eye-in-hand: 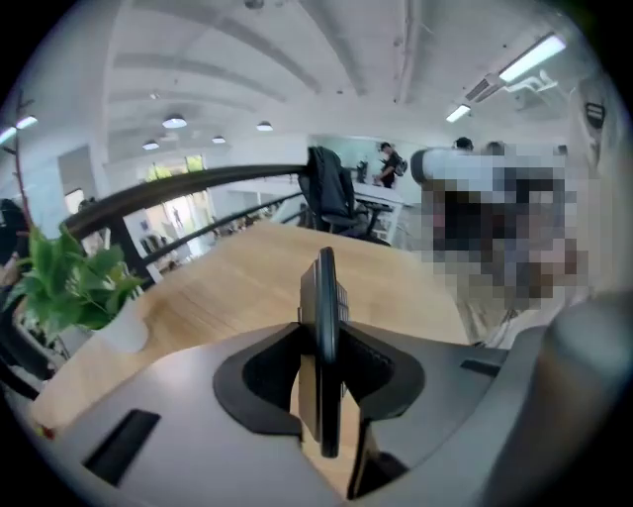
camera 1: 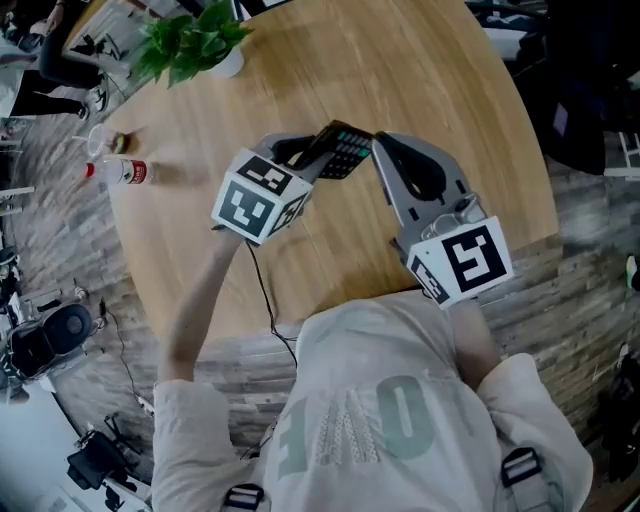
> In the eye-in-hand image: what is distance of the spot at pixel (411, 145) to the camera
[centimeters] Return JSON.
{"estimate_cm": 433.9}
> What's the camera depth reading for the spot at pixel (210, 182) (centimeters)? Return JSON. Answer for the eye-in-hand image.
{"estimate_cm": 52.7}
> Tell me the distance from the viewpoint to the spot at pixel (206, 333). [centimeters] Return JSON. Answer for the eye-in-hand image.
{"estimate_cm": 23.7}
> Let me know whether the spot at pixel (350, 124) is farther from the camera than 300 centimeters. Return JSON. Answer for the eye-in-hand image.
{"estimate": true}
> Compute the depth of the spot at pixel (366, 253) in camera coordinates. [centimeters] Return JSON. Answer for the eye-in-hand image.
{"estimate_cm": 51.7}
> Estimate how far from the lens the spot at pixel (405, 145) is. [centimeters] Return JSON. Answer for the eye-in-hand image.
{"estimate_cm": 445.0}
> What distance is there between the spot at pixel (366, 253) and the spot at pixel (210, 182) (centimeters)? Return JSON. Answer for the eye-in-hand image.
{"estimate_cm": 69.6}
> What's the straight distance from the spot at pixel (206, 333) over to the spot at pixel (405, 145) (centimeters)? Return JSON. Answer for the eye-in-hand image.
{"estimate_cm": 695.5}
